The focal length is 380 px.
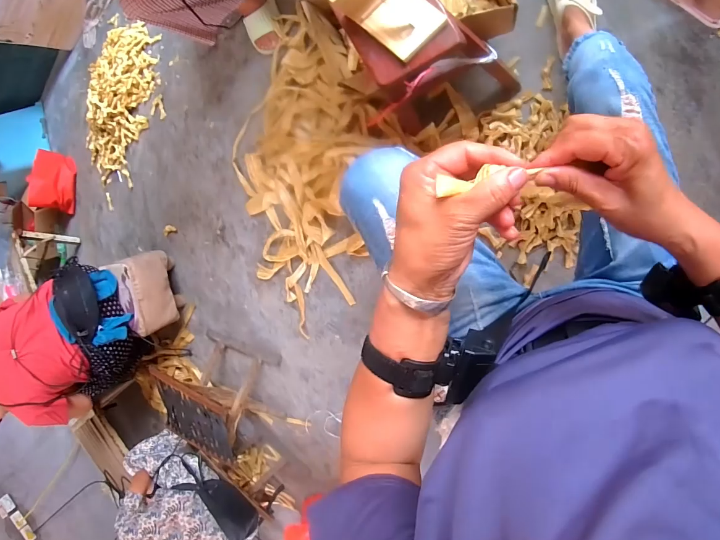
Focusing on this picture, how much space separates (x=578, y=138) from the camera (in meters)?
0.20

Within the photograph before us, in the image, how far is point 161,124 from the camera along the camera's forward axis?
1.20 metres

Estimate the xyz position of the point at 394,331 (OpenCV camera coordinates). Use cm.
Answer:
(2.5, 4.6, 28.4)

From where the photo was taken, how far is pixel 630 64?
30.0 cm

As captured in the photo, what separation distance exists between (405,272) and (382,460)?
0.18 m

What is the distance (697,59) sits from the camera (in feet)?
1.69

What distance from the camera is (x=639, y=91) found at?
0.28m

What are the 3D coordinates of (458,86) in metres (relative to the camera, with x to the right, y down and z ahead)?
(0.209, -0.416, 0.764)

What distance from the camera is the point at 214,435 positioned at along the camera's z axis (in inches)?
41.04

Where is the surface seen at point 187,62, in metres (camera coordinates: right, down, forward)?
(-0.642, -0.714, 1.098)

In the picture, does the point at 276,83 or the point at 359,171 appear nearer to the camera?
the point at 359,171

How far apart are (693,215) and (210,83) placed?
1.29 m

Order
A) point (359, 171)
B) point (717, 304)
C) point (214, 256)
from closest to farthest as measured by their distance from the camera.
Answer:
1. point (717, 304)
2. point (359, 171)
3. point (214, 256)

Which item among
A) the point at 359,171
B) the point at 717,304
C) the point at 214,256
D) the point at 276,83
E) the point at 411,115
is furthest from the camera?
the point at 214,256

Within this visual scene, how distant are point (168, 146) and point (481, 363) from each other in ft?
4.30

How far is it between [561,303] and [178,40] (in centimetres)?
146.8

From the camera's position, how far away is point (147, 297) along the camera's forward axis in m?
1.17

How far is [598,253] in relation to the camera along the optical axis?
15.64 inches

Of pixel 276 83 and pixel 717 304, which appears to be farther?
pixel 276 83

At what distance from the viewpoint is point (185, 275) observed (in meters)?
1.35

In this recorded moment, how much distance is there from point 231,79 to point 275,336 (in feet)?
2.66

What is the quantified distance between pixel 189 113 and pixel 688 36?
4.861 ft

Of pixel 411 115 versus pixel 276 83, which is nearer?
pixel 411 115
